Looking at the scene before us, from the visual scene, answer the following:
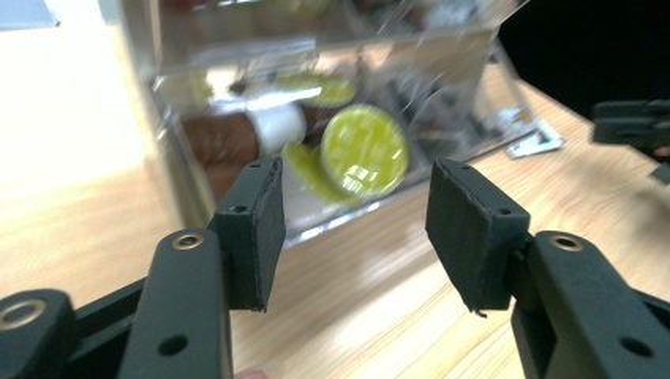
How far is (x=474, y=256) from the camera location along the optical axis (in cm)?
8.3

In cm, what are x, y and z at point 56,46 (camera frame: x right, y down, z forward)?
(-29.9, -15.3, 36.4)

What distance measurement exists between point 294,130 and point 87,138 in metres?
0.200

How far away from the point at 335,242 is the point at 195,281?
0.206 metres

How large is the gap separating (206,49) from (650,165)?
1.715 feet

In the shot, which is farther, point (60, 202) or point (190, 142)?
point (60, 202)

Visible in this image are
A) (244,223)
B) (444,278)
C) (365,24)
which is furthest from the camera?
(444,278)

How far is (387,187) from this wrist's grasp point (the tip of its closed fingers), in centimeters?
8.9

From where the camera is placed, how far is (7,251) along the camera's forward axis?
0.214 meters

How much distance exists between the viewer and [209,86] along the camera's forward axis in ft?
0.604

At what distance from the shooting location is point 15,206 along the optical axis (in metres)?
0.236

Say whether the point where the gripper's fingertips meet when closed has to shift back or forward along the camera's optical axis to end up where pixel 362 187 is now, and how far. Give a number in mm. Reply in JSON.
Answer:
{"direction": "forward", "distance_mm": 80}

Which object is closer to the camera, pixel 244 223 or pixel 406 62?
pixel 244 223

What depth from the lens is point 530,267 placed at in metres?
0.072

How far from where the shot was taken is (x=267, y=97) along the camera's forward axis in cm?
20.8

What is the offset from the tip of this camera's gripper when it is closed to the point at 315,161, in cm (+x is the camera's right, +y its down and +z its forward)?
(-2.1, -1.8, 8.3)

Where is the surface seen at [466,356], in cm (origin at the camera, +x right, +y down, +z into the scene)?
(8.6, 10.9, 22.3)

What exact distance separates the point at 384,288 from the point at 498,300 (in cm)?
16.9

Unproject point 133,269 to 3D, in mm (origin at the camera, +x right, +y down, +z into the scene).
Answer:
(-131, 52, 221)

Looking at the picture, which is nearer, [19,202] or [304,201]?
[304,201]

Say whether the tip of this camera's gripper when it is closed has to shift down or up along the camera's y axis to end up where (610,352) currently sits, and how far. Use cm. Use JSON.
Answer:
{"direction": "down", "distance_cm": 2.0}

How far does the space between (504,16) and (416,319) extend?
23.5 cm

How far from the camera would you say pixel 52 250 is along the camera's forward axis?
220 mm

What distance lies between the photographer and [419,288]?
9.85 inches

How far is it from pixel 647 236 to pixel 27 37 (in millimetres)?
669

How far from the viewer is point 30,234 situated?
0.224 meters

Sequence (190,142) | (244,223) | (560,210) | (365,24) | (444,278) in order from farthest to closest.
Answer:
(560,210), (444,278), (365,24), (190,142), (244,223)
